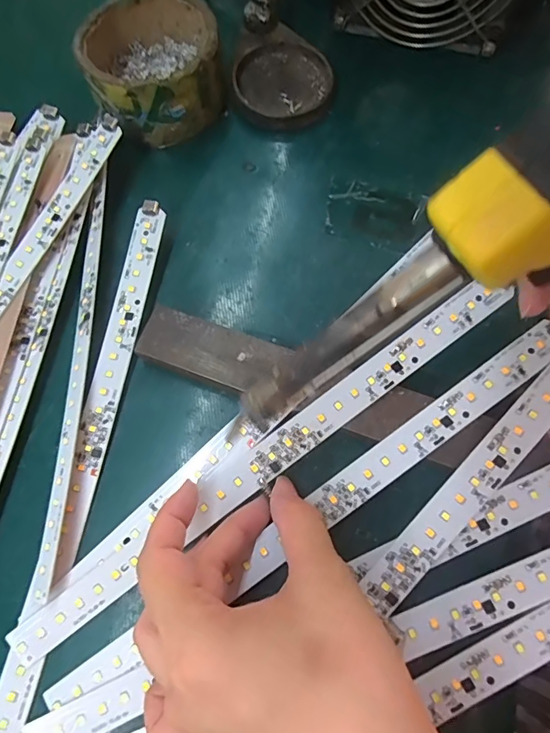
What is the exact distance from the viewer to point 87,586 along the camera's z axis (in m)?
0.20

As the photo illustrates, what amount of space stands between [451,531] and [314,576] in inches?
2.77

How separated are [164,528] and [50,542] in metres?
0.07

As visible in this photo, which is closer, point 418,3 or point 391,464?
point 391,464

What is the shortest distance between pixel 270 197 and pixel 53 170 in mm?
134

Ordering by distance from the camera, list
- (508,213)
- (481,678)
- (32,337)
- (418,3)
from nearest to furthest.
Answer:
(508,213) < (481,678) < (32,337) < (418,3)

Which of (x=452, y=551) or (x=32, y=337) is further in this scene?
(x=32, y=337)

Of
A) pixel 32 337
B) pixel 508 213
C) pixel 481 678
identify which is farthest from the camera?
pixel 32 337

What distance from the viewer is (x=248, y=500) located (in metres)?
0.21

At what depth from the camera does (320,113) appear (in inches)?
11.51

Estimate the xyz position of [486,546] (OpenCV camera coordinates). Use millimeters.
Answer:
(94, 80, 197)

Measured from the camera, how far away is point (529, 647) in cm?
18.3

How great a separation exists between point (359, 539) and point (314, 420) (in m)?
0.06

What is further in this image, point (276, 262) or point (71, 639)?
point (276, 262)

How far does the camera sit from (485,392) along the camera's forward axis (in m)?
0.21

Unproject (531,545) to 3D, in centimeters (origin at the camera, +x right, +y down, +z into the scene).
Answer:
(11.4, 8.0, 19.7)

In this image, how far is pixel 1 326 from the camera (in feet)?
0.81

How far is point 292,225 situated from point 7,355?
18.0cm

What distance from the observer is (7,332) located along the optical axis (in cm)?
24.7

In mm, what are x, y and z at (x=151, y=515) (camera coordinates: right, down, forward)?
(-59, 71, 211)

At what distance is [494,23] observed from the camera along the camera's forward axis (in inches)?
11.09

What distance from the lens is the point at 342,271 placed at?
261 millimetres

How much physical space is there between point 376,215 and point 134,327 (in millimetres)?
159
